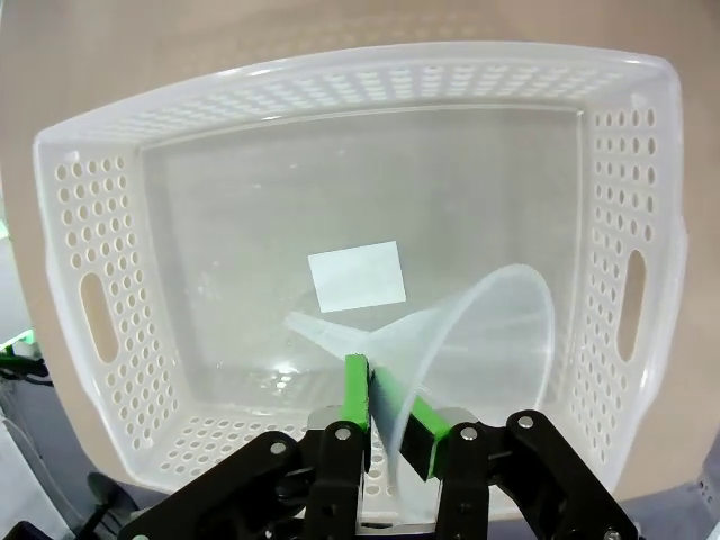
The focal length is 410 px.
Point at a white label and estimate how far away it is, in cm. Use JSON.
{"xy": [357, 278], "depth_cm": 23.1}
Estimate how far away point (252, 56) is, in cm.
20.0
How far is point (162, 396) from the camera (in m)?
0.248
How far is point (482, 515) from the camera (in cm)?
7.8
